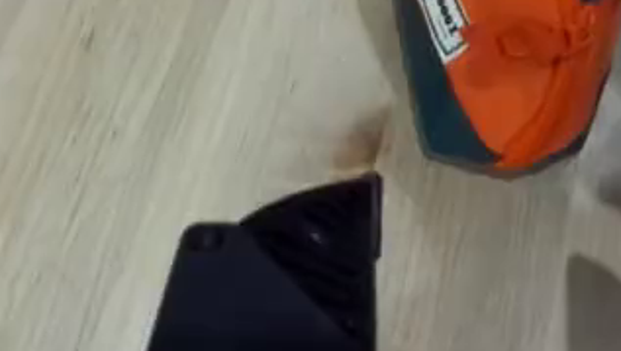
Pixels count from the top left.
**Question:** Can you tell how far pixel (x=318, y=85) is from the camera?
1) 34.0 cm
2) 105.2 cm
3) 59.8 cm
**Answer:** 1

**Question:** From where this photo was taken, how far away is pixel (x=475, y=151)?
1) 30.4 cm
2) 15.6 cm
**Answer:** 1

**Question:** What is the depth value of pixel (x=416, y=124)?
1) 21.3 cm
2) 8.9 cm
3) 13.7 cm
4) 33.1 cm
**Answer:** 4

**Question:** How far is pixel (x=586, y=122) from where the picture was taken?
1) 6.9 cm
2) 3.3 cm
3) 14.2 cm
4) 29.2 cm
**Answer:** 4

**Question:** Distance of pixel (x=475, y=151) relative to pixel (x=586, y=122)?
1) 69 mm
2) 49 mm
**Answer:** 2

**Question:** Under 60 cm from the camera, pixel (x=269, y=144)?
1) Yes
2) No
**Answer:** 1

